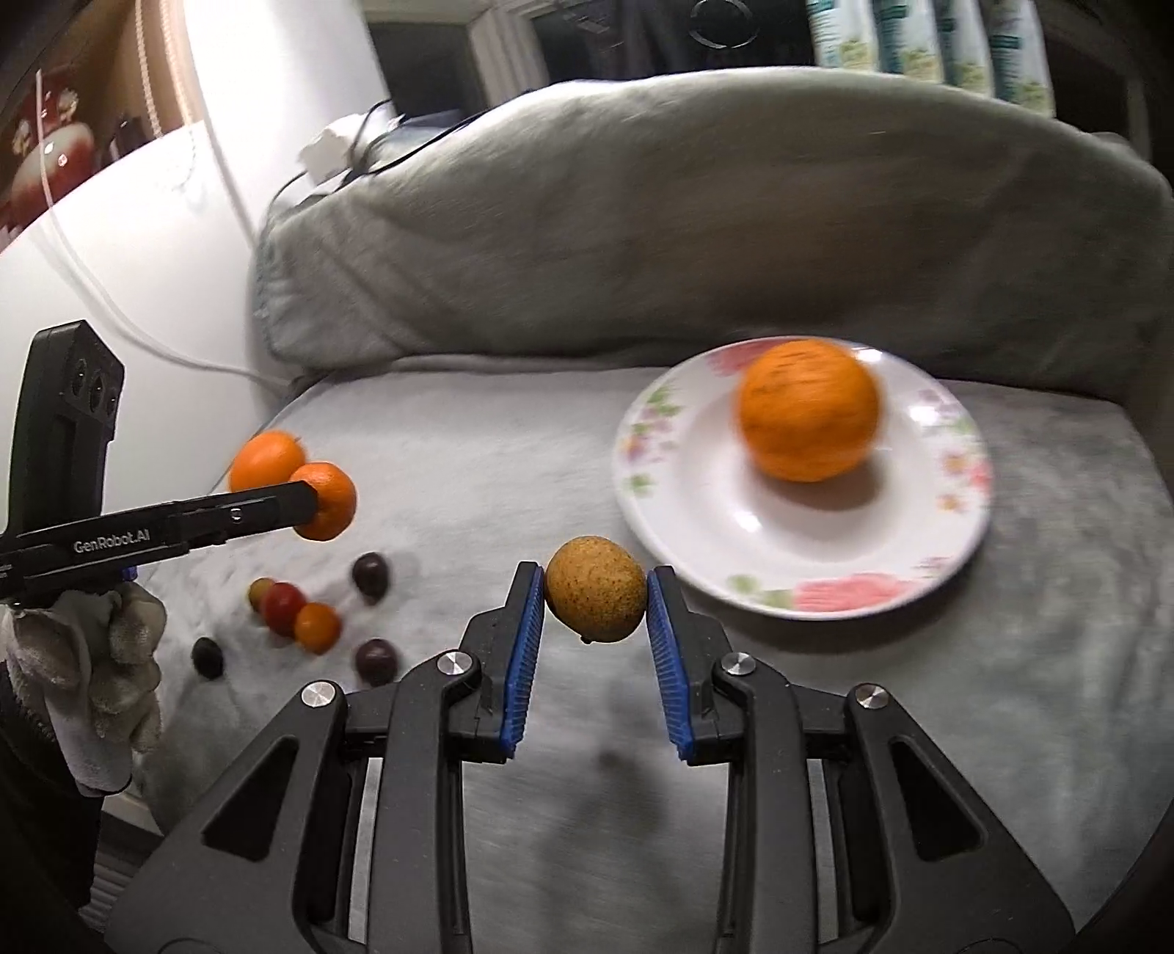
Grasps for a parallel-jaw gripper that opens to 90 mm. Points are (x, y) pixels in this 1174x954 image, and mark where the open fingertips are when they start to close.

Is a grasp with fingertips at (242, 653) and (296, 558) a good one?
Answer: No

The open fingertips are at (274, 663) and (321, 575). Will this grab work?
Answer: Yes

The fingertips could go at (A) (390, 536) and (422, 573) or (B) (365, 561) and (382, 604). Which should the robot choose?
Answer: B

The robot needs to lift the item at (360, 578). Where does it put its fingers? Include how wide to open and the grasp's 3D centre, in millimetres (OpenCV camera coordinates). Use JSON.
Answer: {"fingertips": [[357, 630], [401, 533]], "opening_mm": 65, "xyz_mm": [-114, 63, 221]}

